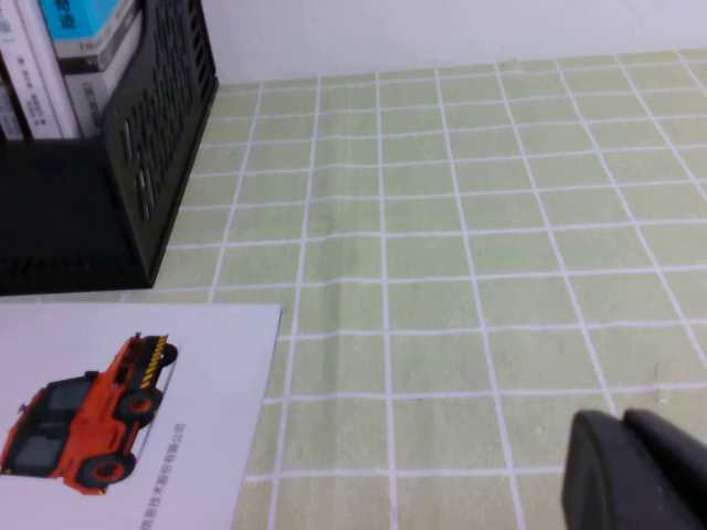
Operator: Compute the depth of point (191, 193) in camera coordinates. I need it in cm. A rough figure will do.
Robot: 46
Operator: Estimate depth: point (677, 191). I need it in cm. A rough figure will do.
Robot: 42
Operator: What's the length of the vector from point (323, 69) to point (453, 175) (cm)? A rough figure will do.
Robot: 19
